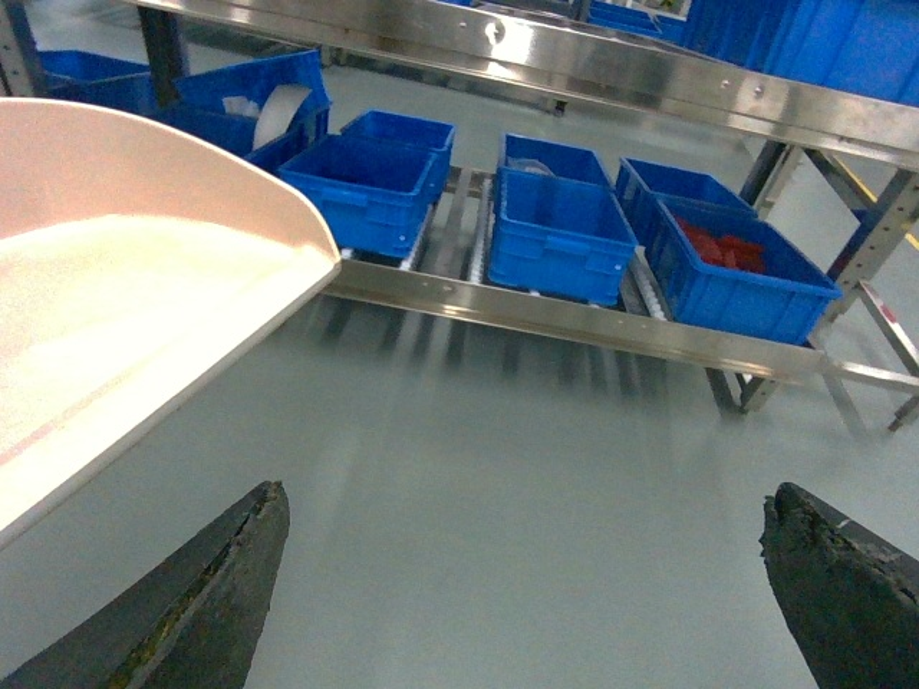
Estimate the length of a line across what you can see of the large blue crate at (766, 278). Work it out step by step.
Actual size ~ 49.6 cm
Edge pixels: (647, 253), (840, 295)
Size in pixels = sqrt((840 - 647)**2 + (295 - 253)**2) = 198 px
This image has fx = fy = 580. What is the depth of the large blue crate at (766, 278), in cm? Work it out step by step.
Distance = focal length * actual size / size in pixels = 580 * 49.6 / 198 = 145.3 cm
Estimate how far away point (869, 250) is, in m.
1.359
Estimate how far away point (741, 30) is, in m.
1.170
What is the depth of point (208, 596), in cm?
7.4
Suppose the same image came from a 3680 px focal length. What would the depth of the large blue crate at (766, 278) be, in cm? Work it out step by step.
Distance = focal length * actual size / size in pixels = 3680 * 49.6 / 198 = 921.9 cm
